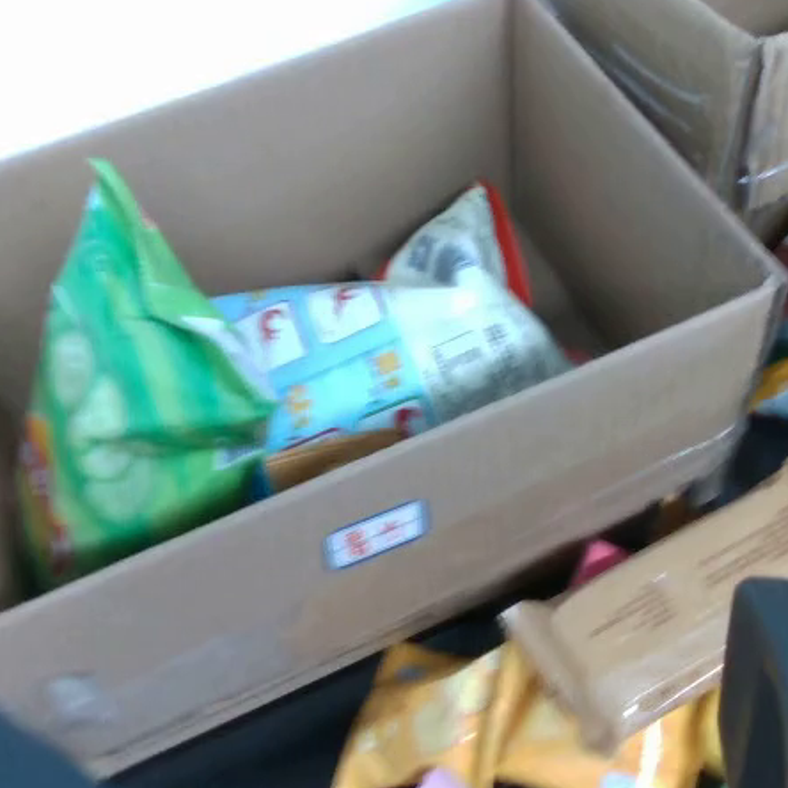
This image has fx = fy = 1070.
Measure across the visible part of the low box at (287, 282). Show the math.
Real size ≈ 25.1 cm
Edge pixels: (219, 88), (411, 632)
Size in the image = √((411 − 219)² + (632 − 88)²) = 577 px
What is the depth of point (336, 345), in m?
0.488
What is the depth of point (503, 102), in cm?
55.3
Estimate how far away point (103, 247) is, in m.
0.397
